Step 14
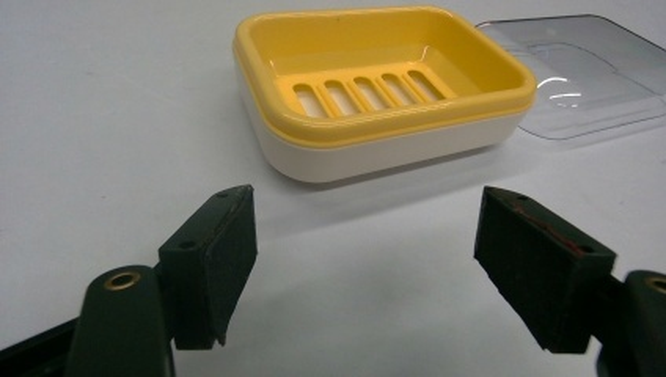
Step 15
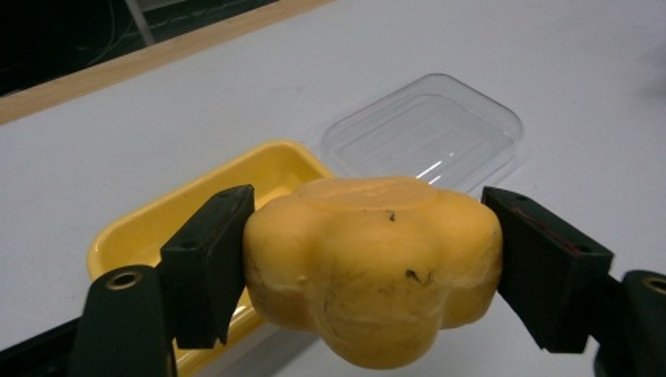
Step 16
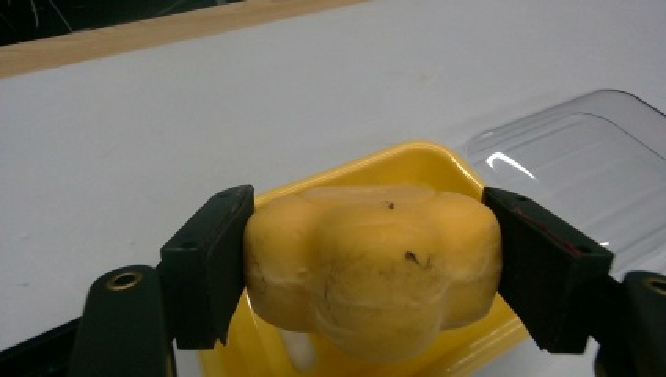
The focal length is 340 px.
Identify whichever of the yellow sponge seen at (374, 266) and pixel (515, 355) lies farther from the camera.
pixel (515, 355)
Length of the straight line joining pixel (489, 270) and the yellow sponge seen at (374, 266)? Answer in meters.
approx. 0.031 m
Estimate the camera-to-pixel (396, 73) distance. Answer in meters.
approx. 0.258 m
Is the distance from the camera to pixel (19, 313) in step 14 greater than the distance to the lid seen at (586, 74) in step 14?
no
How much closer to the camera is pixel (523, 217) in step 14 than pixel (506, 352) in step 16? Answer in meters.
0.063 m
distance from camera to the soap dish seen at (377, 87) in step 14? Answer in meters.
approx. 0.188 m
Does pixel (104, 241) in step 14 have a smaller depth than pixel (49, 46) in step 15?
yes
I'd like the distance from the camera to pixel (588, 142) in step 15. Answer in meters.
approx. 0.251 m
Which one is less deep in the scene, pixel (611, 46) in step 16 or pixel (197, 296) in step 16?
pixel (197, 296) in step 16
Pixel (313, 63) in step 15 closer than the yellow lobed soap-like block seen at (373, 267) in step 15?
no
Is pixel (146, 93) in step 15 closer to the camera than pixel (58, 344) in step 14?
no
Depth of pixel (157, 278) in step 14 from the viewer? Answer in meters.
approx. 0.065 m
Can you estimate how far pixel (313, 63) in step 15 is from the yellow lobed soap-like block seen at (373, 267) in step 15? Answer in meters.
approx. 0.301 m
